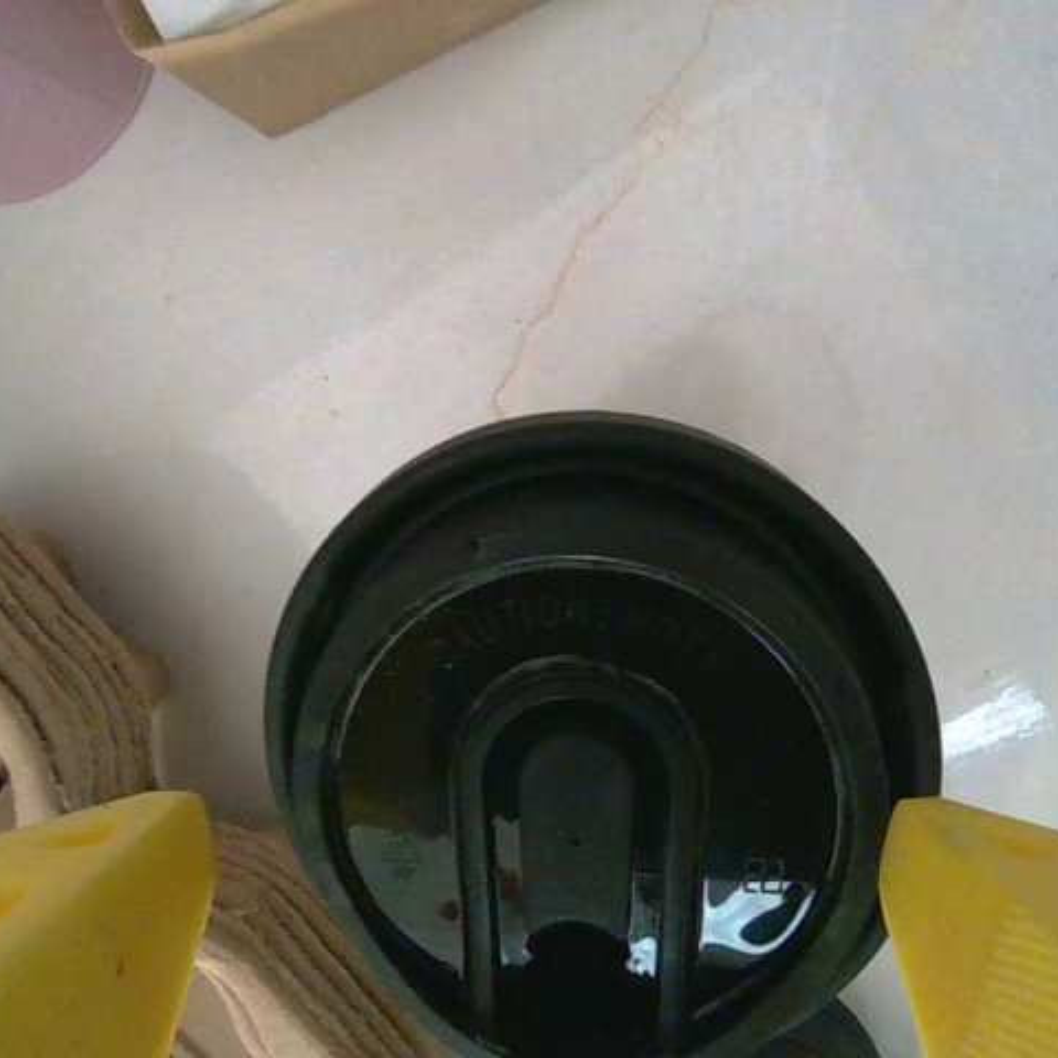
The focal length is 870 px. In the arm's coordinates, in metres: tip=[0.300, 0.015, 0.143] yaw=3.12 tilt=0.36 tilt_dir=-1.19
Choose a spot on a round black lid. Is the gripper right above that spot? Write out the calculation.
Round black lid: pixel (596, 750)
Going straight down, the gripper lands at: (554, 817)
Error right in the image ≈ 0.005 m
Error up in the image ≈ 0.008 m
Image right, in the arm's axes = (cos(yaw), sin(yaw)) = (cos(3.12), sin(3.12)) = (-1.000, 0.022)
Image up, in the arm's axes = (-sin(yaw), cos(yaw)) = (-0.022, -1.000)
Move = error right × image right + error up × image up = 0.005 × (-1.000, 0.022) + 0.008 × (-0.022, -1.000) = (-0.005, -0.008) m
New position = tip + move = (0.300, 0.015) + (-0.005, -0.008) = (0.295, 0.007) m
Length of the move = √((-0.005)² + (-0.008)²) = 0.009 m
Lined up (within 0.02 m)? 0.009 < 0.02, so yes
